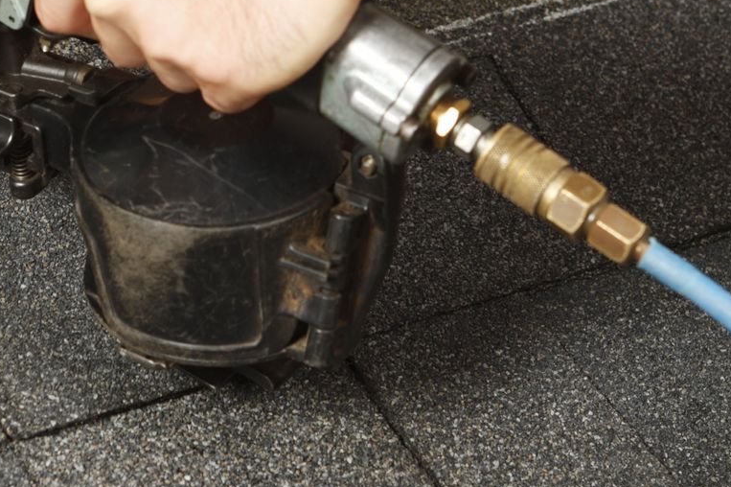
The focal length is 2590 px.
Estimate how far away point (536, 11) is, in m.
1.169
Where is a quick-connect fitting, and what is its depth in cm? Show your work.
Location: (541, 182)
Endpoints: (433, 108), (641, 250)
Apparent size = √((641 - 433)² + (250 - 108)²) = 252 px
Actual size ≈ 8.3 cm
Depth = focal length × actual size / apparent size = 2590 × 8.3 / 252 = 85.3 cm
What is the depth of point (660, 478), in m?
0.996
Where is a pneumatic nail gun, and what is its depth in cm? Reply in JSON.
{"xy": [35, 108], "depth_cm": 97.4}
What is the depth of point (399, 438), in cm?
99.7
